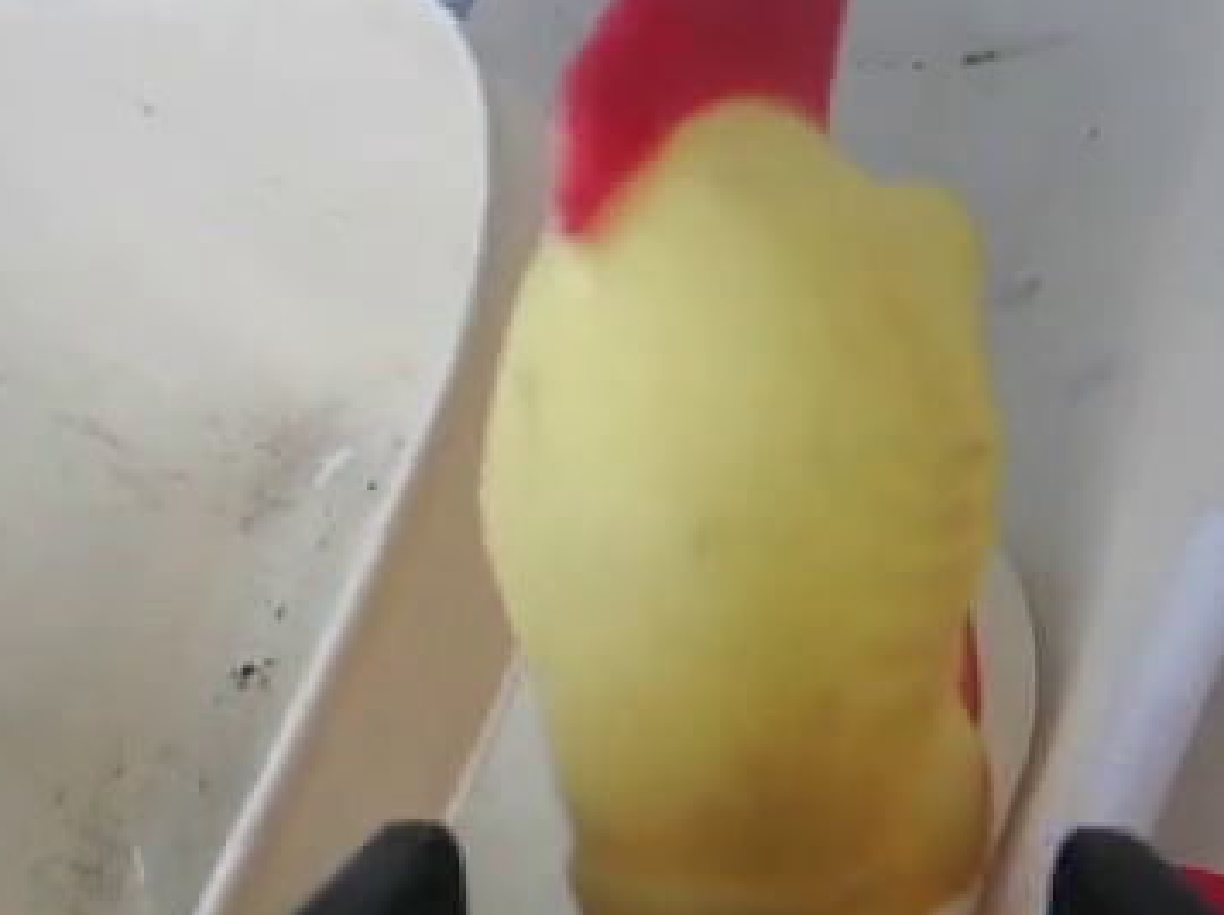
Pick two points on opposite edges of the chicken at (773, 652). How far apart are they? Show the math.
Real span ≈ 3.1 cm
Opposite edges: (522, 652), (968, 652)
Span in the image = 968 - 522 = 446 px
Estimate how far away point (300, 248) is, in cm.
31.8
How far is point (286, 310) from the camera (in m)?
0.358
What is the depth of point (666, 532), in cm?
10.6
